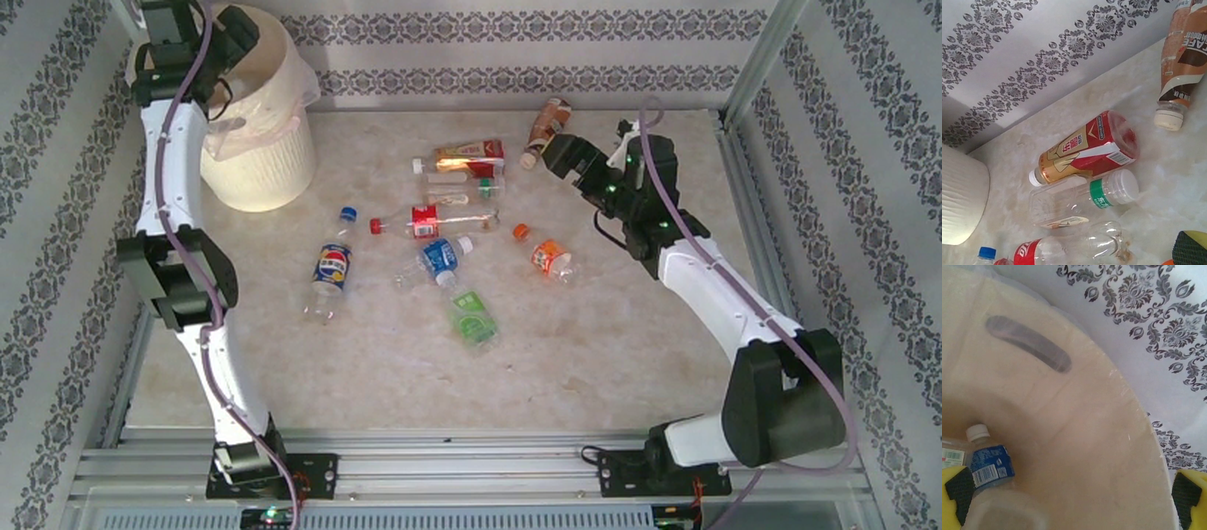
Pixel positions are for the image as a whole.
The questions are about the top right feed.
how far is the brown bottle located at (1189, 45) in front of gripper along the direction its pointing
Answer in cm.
25.2 cm

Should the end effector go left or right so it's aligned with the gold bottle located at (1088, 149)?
right

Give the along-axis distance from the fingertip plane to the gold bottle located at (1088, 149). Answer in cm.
23.7 cm

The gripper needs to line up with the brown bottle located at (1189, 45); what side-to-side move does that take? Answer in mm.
167 mm right

